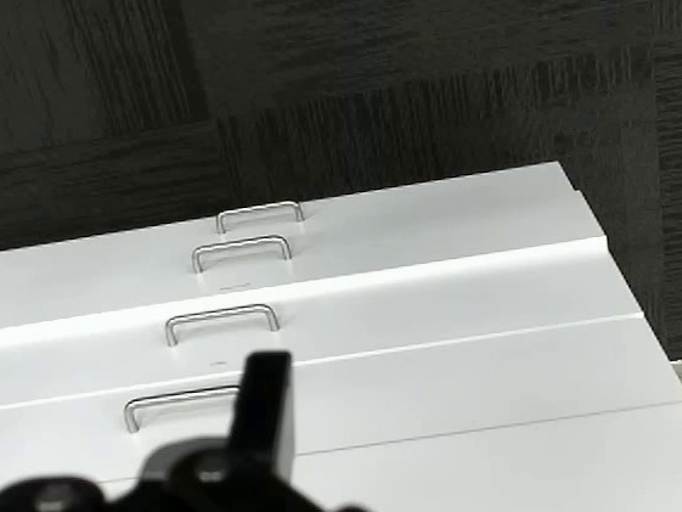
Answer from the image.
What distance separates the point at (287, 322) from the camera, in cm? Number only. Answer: 88.3
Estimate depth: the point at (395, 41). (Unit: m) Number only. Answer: 1.198
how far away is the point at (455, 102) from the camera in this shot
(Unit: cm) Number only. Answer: 122.7
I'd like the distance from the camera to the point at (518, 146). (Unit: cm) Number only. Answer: 124.9
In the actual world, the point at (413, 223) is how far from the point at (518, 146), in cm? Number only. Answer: 27.5
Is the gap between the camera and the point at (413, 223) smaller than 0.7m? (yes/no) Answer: no
